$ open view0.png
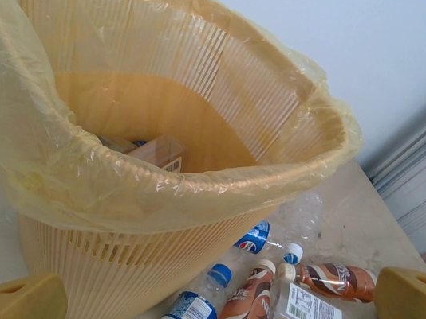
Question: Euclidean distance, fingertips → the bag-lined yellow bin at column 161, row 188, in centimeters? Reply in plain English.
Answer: The bag-lined yellow bin at column 161, row 188 is 5.5 cm away.

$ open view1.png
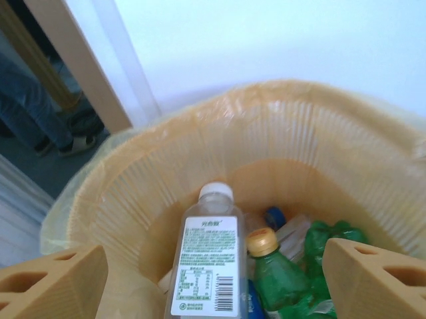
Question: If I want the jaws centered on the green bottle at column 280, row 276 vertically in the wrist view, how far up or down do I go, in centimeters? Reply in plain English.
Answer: 13.7 cm down relative to the gripper axis.

